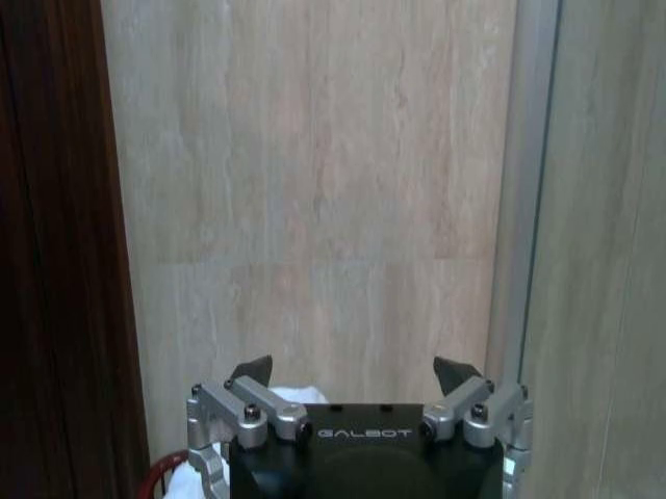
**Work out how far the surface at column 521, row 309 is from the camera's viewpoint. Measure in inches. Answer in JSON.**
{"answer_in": 18.0}

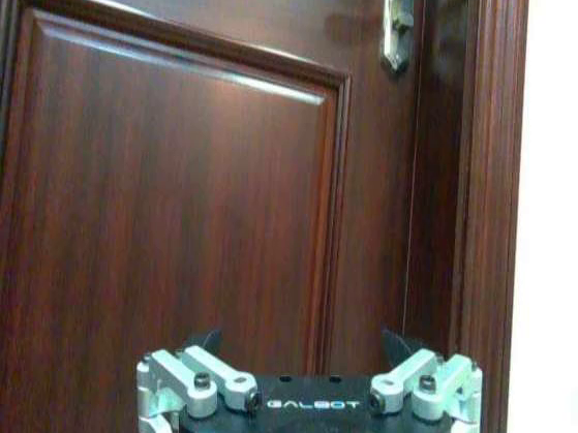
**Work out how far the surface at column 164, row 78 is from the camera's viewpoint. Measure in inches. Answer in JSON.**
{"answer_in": 17.7}

